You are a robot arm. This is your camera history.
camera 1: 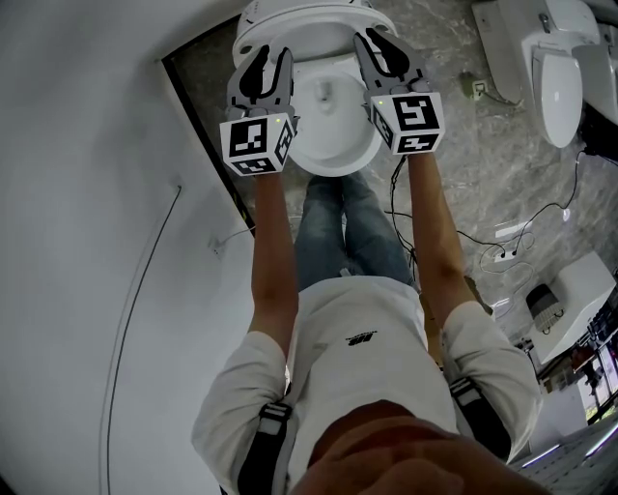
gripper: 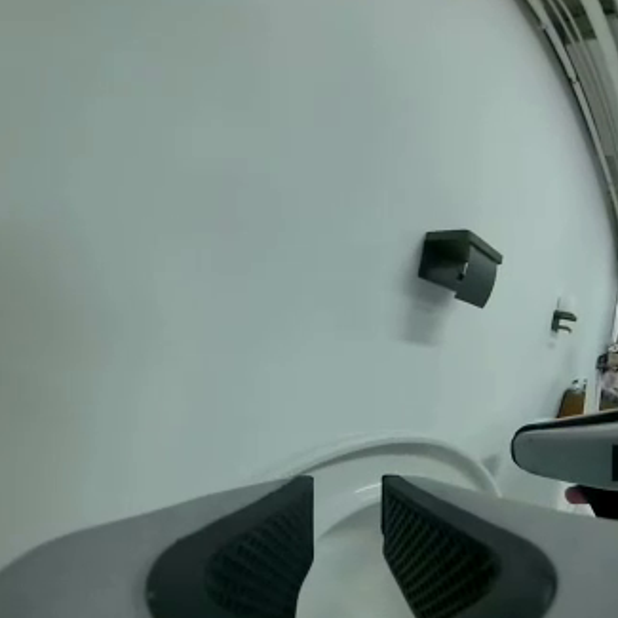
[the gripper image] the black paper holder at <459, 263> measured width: 11.7cm
